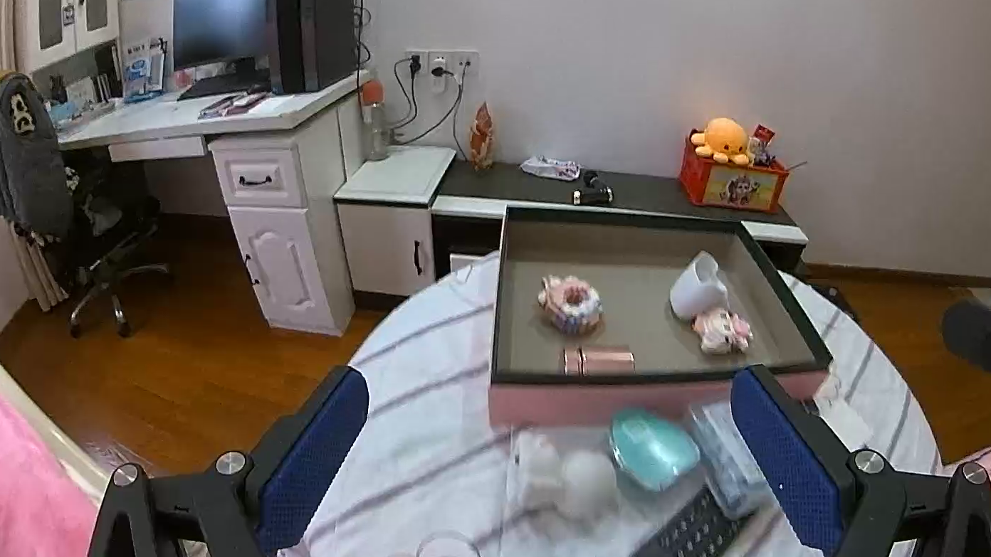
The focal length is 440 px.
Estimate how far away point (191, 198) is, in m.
1.629
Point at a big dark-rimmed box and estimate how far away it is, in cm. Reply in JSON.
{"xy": [633, 257], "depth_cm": 50.9}
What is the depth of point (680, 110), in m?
1.430
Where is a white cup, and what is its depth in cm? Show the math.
Position in the image: (696, 292)
Endpoints: (687, 267), (705, 312)
Apparent span = √((705 - 687)² + (312 - 267)²) = 48 px
Physical span ≈ 4.7 cm
Depth = focal length · physical span / apparent span = 440 · 4.7 / 48 = 43.1 cm
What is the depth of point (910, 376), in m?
1.224
